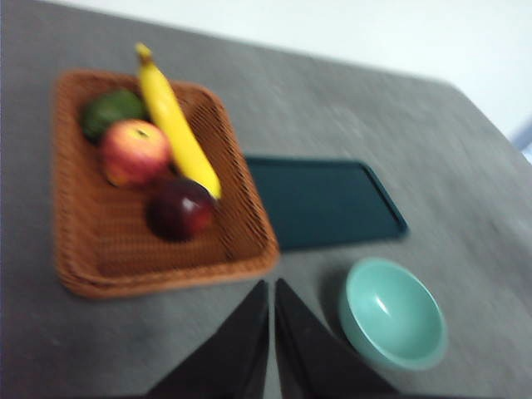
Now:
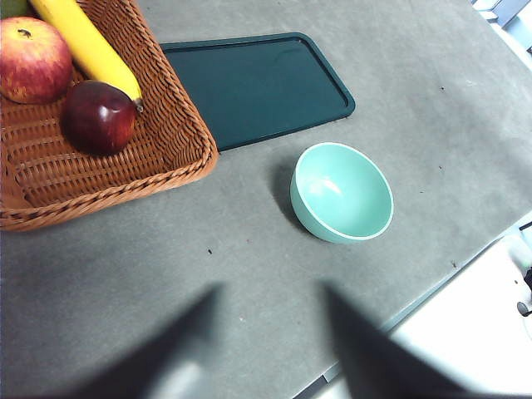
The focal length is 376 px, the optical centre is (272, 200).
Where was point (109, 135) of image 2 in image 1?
[186, 224]
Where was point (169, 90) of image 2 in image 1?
[244, 194]
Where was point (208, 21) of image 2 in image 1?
[281, 141]
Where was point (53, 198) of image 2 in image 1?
[122, 271]
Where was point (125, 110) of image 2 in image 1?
[205, 205]
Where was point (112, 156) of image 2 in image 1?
[183, 243]
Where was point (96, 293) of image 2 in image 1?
[138, 373]
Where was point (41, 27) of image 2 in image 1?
[152, 130]
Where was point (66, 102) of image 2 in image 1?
[156, 192]
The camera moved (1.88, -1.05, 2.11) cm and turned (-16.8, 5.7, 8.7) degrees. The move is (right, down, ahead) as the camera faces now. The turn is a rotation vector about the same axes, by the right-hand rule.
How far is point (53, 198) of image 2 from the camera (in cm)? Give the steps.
Match in image 1: (122, 271)
Lens distortion: small
Without the rotation = (122, 271) rotated by (16.8, -5.7, -8.7) degrees = (85, 186)
Shift in x = 85 − 53 = 32 px
Pixels from centre = 85 − 272 = -187 px
Depth = (focal length × move right − pixels from centre × move ahead) ÷ shift = (376 × 1.88 − (-187) × 2.11) ÷ 32 = (706.88 − (-394.57)) ÷ 32 = 1101.45 ÷ 32 = 34.4 cm
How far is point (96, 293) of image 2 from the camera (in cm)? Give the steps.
Match in image 1: (138, 373)
Lens distortion: small
Without the rotation = (138, 373) rotated by (16.8, -5.7, -8.7) degrees = (127, 276)
Shift in x = 127 − 96 = 31 px
Pixels from centre = 127 − 272 = -145 px
Depth = (focal length × move right − pixels from centre × move ahead) ÷ shift = (376 × 1.88 − (-145) × 2.11) ÷ 31 = (706.88 − (-305.95)) ÷ 31 = 1012.83 ÷ 31 = 32.7 cm
